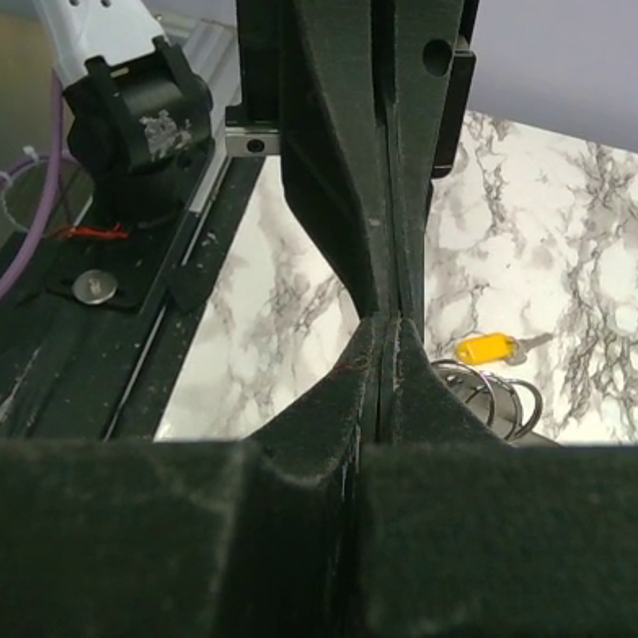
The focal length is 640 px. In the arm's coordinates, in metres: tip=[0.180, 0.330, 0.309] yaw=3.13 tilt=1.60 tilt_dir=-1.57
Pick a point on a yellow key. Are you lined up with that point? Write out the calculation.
Yellow key: at (488, 348)
Where the gripper would land, going straight down: (277, 618)
Gap right in the image ≈ 0.140 m
Gap up in the image ≈ 0.198 m
Image right, in the arm's axes = (cos(yaw), sin(yaw)) = (cos(3.13), sin(3.13)) = (-1.000, 0.012)
Image up, in the arm's axes = (-sin(yaw), cos(yaw)) = (-0.012, -1.000)
Move = gap right · image right + gap up · image up = 0.140 · (-1.000, 0.012) + 0.198 · (-0.012, -1.000) = (-0.142, -0.196) m
Goal = tip + move = (0.180, 0.330) + (-0.142, -0.196) = (0.038, 0.134) m
Distance to move = √((-0.142)² + (-0.196)²) = 0.242 m
Lined up (within 0.02 m)? 0.242 ≥ 0.02, so no
